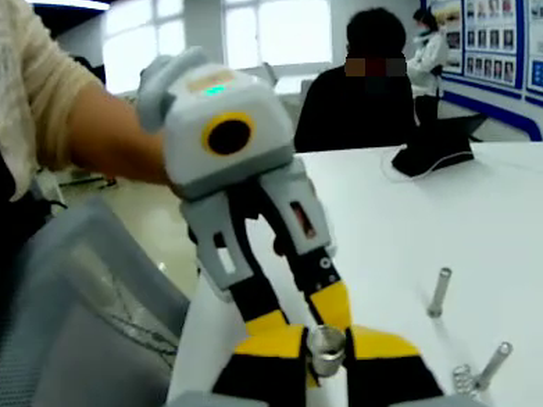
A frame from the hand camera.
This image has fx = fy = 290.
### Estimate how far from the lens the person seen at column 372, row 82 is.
88.7 centimeters

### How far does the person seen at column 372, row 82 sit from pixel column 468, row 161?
46.5 centimeters

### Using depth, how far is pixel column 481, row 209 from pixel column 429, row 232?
12.7 centimeters

